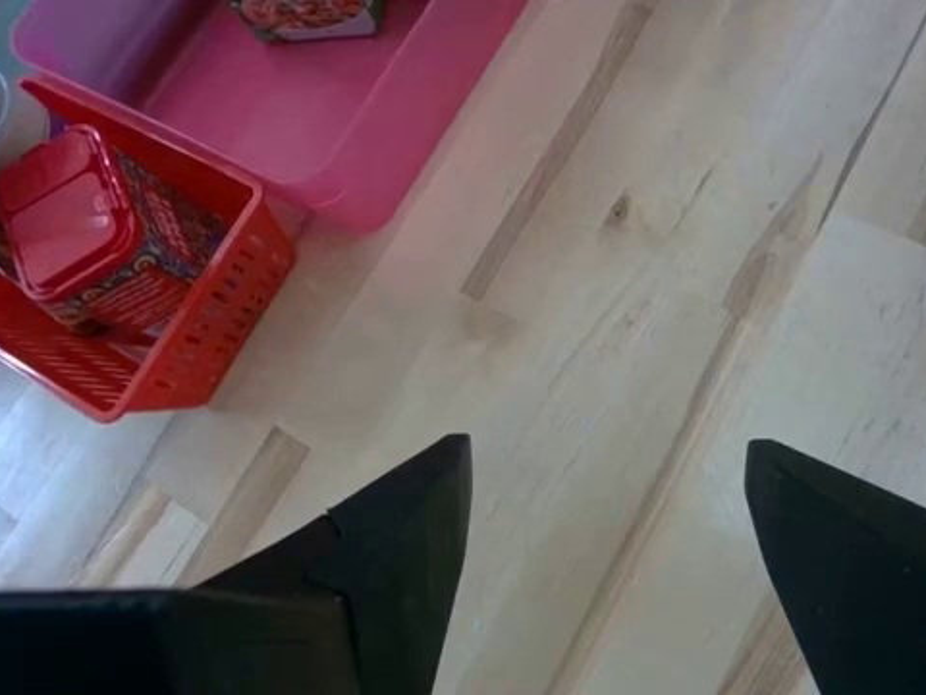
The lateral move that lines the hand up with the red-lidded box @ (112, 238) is 17 cm to the left.
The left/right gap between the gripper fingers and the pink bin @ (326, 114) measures 13 cm to the left.
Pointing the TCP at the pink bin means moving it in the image up.
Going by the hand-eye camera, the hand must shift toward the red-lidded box up.
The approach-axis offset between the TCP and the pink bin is 26 cm.
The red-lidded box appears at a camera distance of 23 cm.
